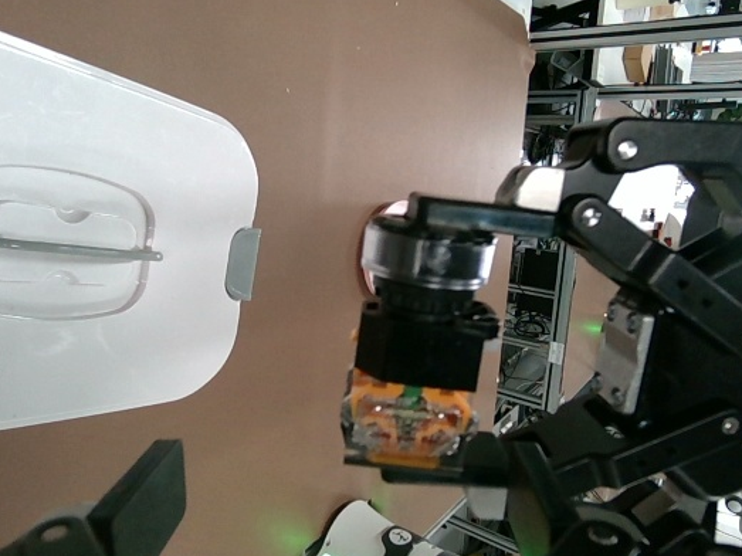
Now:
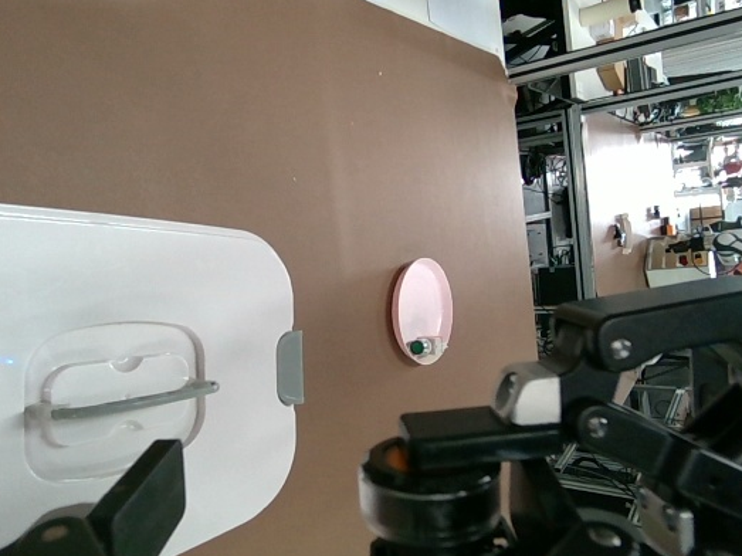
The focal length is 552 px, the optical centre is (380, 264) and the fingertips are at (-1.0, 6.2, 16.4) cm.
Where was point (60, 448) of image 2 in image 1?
out of view
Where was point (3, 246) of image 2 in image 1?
out of view
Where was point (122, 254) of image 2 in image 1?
[83, 103]
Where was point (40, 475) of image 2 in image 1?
out of view
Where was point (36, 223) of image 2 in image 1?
out of view
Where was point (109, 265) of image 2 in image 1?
[67, 111]
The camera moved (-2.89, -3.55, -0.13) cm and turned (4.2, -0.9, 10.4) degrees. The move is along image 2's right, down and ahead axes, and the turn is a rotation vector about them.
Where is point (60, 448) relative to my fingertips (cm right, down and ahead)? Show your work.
Match in image 1: out of view, so can't triangulate
Depth ≈ 32.6 cm
Right of the camera ≈ -19.1 cm
Down from the camera ≈ 11.0 cm
Offset = (right, down, depth) - fingertips = (-19.1, 11.0, 32.6) - (-1.0, 6.2, 16.4) = (-18.1, 4.8, 16.2) cm
Would closing now pinch that exact spot? no
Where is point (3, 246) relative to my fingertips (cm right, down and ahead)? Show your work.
Match in image 1: out of view, so can't triangulate
Depth ≈ 30.6 cm
Right of the camera ≈ -21.2 cm
Down from the camera ≈ -1.0 cm
Offset = (right, down, depth) - fingertips = (-21.2, -1.0, 30.6) - (-1.0, 6.2, 16.4) = (-20.2, -7.2, 14.2) cm
Would closing now pinch that exact spot? no
